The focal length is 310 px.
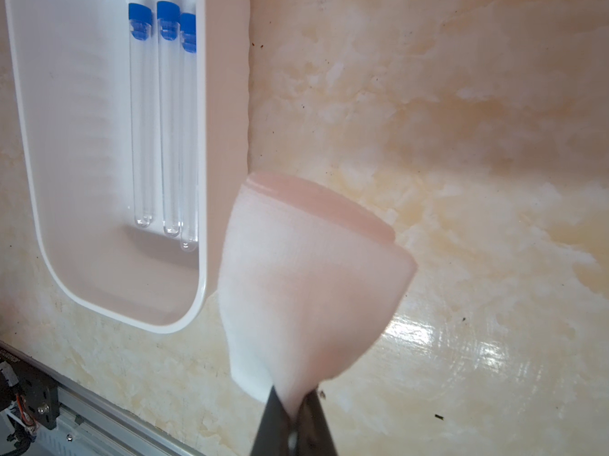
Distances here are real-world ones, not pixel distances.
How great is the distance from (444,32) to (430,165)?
65 mm

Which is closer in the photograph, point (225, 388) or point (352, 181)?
point (352, 181)

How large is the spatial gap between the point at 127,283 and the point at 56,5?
0.654ft

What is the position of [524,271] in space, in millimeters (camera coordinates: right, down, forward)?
(121, 22, 174)

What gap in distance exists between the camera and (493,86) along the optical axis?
164 millimetres

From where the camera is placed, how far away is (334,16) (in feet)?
0.60

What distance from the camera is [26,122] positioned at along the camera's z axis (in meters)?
0.21

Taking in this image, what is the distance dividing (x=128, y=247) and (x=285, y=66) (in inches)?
8.16

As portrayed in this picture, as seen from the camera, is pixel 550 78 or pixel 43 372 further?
pixel 43 372

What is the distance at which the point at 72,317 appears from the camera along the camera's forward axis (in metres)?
0.34

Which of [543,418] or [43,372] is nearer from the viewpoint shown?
[543,418]

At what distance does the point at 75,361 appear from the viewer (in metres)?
0.36

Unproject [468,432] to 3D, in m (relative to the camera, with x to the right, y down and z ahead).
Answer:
(0.105, 0.122, 0.201)

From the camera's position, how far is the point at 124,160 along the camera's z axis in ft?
0.87

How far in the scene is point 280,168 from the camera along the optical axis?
214mm

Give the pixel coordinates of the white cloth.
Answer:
(308, 285)

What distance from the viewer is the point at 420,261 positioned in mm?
192

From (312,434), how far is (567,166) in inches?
6.80
